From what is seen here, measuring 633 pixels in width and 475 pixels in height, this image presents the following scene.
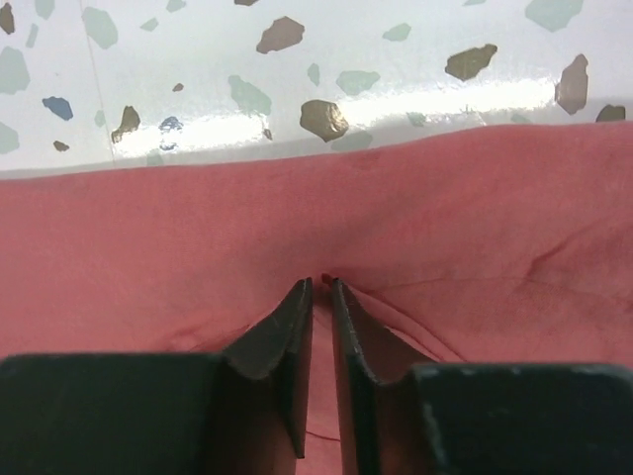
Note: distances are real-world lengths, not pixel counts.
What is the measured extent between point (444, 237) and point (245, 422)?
11.7 cm

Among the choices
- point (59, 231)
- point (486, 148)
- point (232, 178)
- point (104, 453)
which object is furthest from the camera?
point (59, 231)

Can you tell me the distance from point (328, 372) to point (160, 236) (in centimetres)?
9.8

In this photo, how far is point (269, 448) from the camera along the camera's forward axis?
64 millimetres

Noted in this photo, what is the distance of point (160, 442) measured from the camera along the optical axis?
0.030 meters

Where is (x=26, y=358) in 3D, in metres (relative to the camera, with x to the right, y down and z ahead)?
(-0.027, 0.010, 0.034)

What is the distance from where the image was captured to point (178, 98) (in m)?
0.171

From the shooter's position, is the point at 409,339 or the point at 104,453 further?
the point at 409,339

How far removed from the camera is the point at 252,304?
0.169 metres

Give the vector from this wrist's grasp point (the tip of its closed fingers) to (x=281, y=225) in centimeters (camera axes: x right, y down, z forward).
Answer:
(-1.5, -2.5, 0.1)

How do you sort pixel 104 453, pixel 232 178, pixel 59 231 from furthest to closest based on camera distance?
1. pixel 59 231
2. pixel 232 178
3. pixel 104 453

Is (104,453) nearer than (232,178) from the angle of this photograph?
Yes

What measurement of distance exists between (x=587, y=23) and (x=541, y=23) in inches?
0.62

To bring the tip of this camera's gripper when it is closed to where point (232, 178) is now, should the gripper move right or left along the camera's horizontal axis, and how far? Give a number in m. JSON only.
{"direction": "left", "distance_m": 0.035}

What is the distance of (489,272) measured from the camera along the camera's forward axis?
0.511 ft

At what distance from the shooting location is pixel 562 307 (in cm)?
15.4

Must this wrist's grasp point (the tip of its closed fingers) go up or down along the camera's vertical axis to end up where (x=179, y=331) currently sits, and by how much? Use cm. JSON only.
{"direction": "down", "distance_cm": 2.4}

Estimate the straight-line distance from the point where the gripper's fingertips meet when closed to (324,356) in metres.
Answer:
0.047

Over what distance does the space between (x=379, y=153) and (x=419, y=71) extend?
1.71 inches

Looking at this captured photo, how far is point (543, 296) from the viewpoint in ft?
0.506

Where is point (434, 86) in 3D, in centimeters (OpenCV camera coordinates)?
(4.4, -6.3, 15.5)

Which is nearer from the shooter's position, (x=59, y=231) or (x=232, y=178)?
(x=232, y=178)

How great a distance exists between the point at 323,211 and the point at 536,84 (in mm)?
96

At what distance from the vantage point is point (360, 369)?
2.67 inches

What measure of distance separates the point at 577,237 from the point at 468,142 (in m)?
0.055

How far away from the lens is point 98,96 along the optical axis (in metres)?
0.177

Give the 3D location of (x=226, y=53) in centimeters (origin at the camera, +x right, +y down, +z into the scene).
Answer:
(-4.2, -8.0, 16.4)
